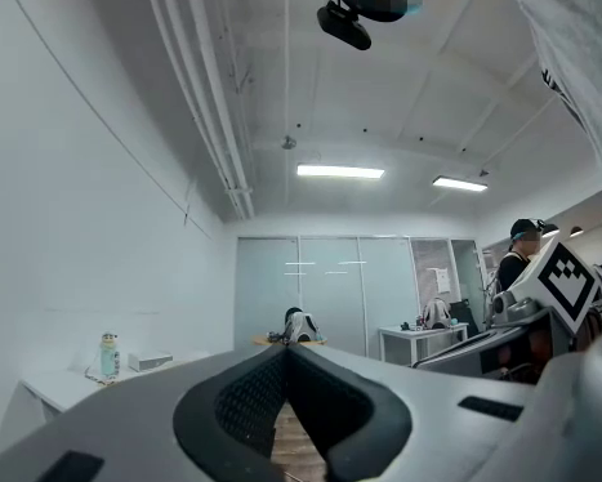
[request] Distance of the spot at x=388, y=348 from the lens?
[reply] 2.94 m
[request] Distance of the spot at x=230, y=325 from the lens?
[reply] 2.86 m
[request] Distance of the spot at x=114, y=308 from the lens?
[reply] 0.88 m
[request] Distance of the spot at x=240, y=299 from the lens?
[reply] 3.06 m
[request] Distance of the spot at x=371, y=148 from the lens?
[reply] 2.95 m
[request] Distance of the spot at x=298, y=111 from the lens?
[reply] 2.58 m
